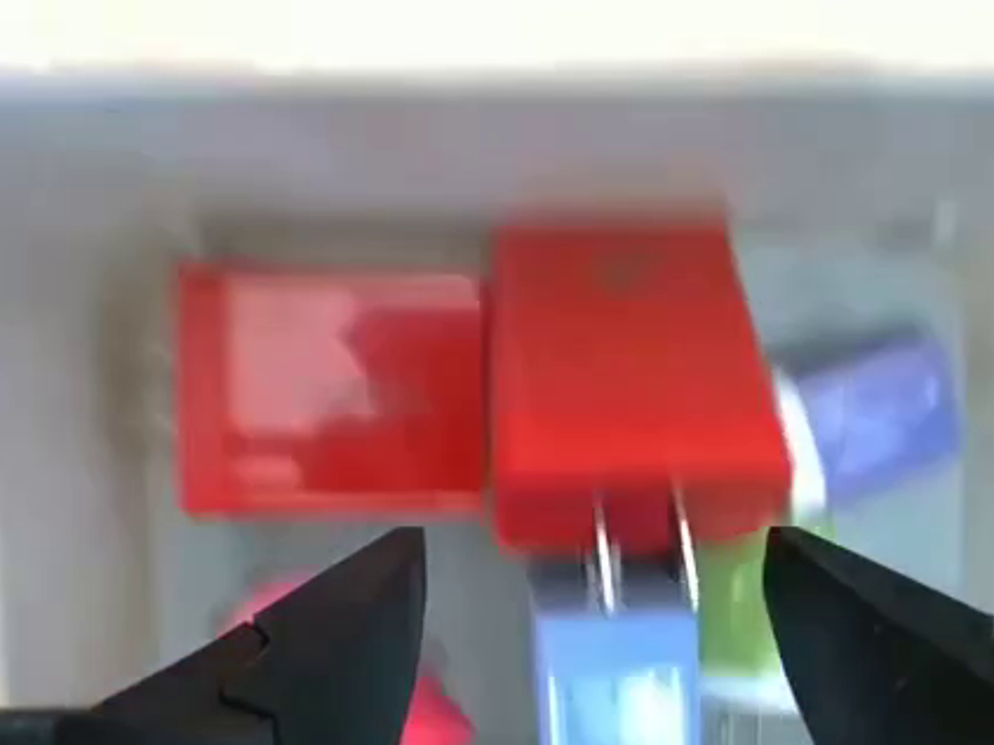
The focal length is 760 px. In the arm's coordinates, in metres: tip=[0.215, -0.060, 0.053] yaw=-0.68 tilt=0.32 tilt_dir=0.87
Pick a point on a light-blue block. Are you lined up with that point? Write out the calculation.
Light-blue block: pixel (612, 703)
Spot straight below the gripper: (587, 541)
Offset right in the image ≈ 0.004 m
Offset up in the image ≈ -0.026 m
Image right, in the arm's axes = (cos(yaw), sin(yaw)) = (cos(-0.68), sin(-0.68)) = (0.778, -0.629)
Image up, in the arm's axes = (-sin(yaw), cos(yaw)) = (0.629, 0.778)
Move = offset right × image right + offset up × image up = 0.004 × (0.778, -0.629) + (-0.026) × (0.629, 0.778) = (-0.013, -0.023) m
New position = tip + move = (0.215, -0.060) + (-0.013, -0.023) = (0.202, -0.083) m
Distance to move = √((-0.013)² + (-0.023)²) = 0.026 m
Lined up (within 0.02 m)? 0.026 ≥ 0.02, so no
